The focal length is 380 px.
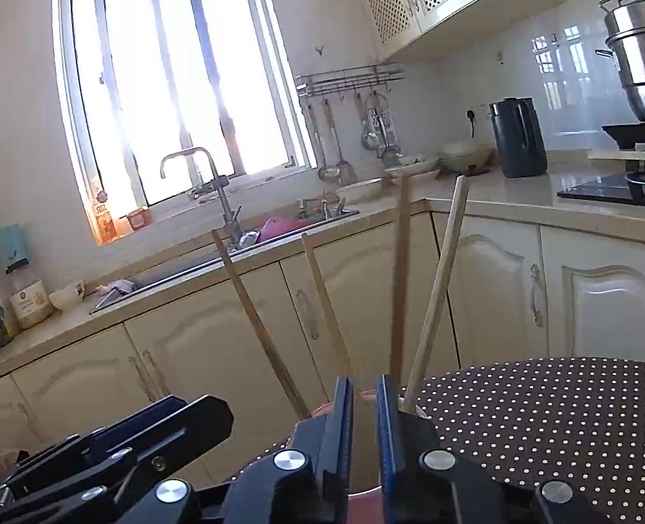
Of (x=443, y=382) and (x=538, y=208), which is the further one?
(x=538, y=208)

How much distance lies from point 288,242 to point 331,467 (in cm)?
84.7

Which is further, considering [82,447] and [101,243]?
[101,243]

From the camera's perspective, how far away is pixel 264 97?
146.8cm

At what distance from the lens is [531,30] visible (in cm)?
97.7

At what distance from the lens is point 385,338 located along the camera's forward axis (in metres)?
1.019

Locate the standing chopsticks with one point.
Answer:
[438, 287]

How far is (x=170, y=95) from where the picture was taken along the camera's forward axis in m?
1.365

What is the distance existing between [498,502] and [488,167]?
145.8 centimetres

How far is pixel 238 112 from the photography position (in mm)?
1454

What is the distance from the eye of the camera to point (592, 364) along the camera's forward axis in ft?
0.975

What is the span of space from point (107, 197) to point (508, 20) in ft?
5.170

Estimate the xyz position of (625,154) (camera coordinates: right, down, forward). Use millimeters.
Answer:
(519, -203, 488)

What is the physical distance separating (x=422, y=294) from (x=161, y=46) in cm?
142.4

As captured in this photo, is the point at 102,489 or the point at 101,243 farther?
the point at 101,243

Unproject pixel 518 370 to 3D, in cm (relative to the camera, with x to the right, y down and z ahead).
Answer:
(19.8, 10.9, 33.8)

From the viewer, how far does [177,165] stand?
1417 millimetres

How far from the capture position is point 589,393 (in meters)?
0.266
